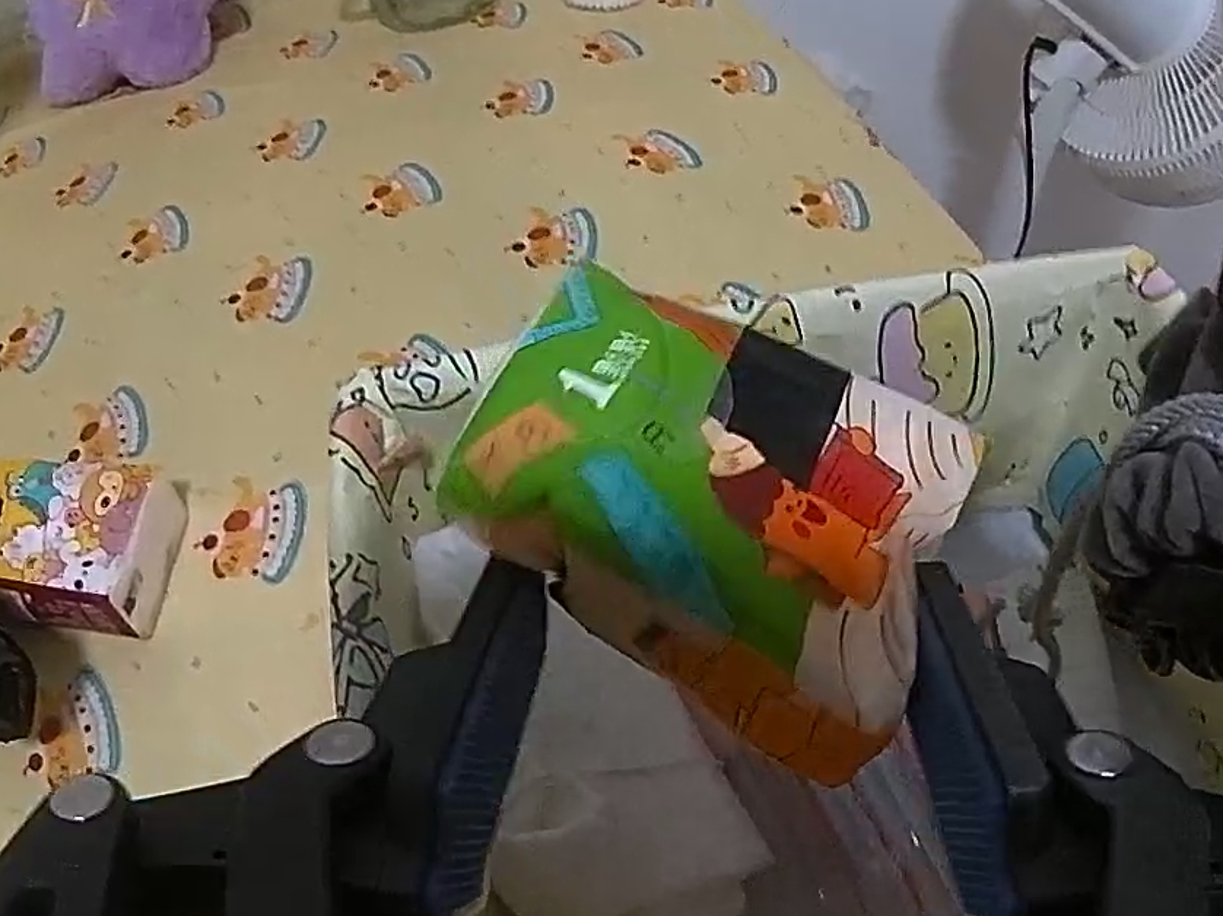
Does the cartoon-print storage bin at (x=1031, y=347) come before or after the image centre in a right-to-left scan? before
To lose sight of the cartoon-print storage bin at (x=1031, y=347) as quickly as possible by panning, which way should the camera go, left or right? left
